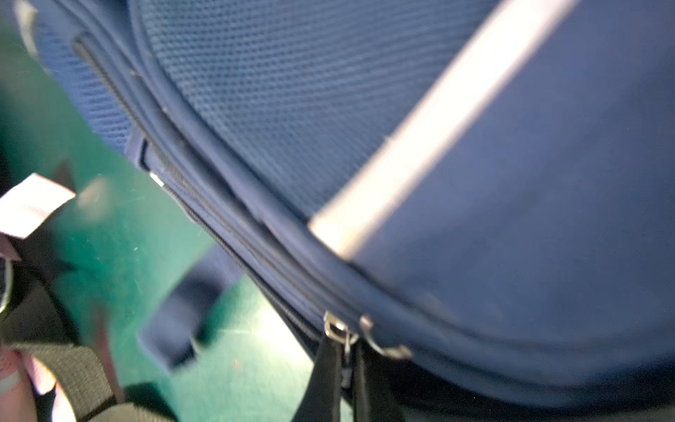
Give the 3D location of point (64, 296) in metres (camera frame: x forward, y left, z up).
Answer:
(0.198, 0.227, -0.072)

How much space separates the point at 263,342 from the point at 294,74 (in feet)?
0.466

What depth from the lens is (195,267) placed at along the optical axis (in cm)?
15.1

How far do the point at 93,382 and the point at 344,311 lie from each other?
0.764 feet

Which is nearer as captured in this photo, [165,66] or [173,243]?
[165,66]

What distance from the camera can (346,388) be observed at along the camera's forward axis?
64mm

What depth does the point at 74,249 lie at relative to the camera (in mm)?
192

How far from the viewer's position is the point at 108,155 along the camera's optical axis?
0.175m

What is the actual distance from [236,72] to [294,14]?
0.021 metres

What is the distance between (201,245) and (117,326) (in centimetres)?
10.6

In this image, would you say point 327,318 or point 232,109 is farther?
point 327,318

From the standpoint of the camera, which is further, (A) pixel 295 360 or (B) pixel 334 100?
(A) pixel 295 360

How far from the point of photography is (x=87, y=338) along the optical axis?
7.56 inches

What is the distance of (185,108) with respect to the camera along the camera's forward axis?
0.213 ft

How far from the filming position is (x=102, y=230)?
0.181 metres

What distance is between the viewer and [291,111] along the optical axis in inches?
2.43

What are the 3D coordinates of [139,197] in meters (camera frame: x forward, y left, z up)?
(0.168, 0.140, 0.004)

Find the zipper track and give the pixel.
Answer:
(219, 237)
